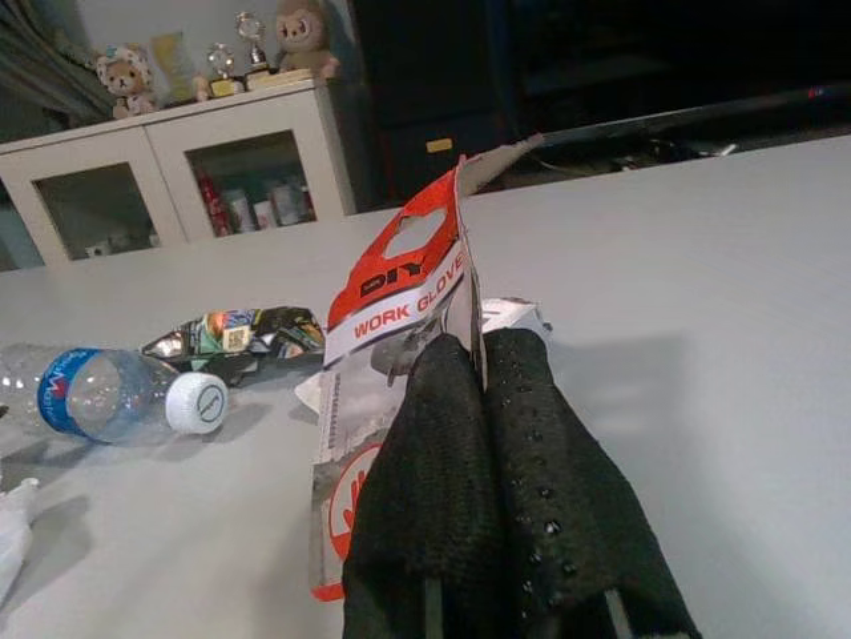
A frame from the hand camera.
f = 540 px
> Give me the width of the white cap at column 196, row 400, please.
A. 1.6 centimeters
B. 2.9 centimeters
B
